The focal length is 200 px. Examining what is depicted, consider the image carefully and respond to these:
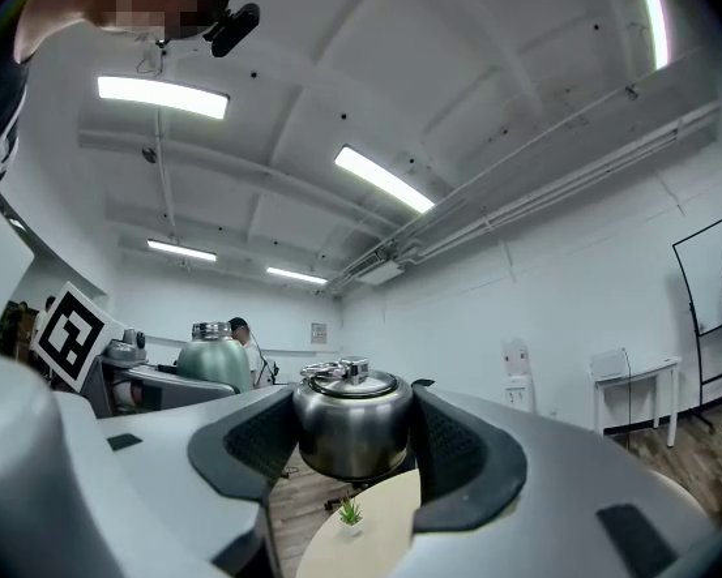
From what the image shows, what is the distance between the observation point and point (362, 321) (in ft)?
15.41

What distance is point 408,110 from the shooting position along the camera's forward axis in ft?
5.76

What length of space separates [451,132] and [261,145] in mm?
2331

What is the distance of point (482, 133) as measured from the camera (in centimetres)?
193.4

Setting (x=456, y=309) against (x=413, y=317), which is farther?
(x=413, y=317)

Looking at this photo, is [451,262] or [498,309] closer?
[498,309]

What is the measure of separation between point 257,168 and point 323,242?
1.84 m

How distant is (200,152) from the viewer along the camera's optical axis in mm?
1681

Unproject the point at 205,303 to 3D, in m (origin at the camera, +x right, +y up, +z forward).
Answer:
(-3.319, -0.302, 3.573)

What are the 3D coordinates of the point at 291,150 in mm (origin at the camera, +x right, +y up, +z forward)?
(-848, 1720, 2090)

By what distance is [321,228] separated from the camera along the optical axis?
3.38m

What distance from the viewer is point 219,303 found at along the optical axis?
12.303ft

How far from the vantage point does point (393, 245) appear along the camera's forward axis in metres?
3.25

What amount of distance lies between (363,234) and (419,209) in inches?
63.17

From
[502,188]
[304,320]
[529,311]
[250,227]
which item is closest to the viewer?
[529,311]

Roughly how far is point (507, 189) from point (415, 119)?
1722mm

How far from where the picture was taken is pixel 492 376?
7.253ft

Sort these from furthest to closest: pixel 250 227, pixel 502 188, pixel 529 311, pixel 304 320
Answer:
pixel 304 320, pixel 250 227, pixel 502 188, pixel 529 311

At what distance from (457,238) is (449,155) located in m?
1.14

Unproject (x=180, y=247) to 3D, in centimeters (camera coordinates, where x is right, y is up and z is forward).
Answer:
(-287.9, 68.0, 247.3)

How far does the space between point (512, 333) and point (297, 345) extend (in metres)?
4.29

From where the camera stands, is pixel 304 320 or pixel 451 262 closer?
pixel 451 262

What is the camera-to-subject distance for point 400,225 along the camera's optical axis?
11.447 feet
